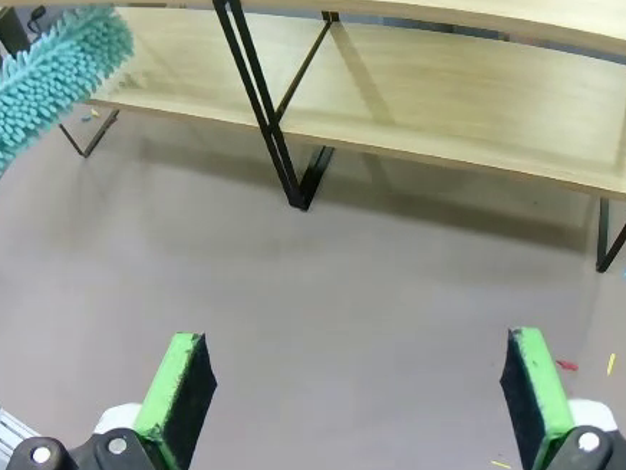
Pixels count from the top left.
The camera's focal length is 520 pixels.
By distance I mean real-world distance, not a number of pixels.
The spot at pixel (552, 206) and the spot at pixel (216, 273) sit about 45 cm from each other.
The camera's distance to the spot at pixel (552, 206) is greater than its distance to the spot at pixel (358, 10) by 25 cm.
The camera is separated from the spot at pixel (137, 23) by 73 cm.
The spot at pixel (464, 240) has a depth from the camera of 63 cm.
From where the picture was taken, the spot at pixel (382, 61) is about 59 cm away.
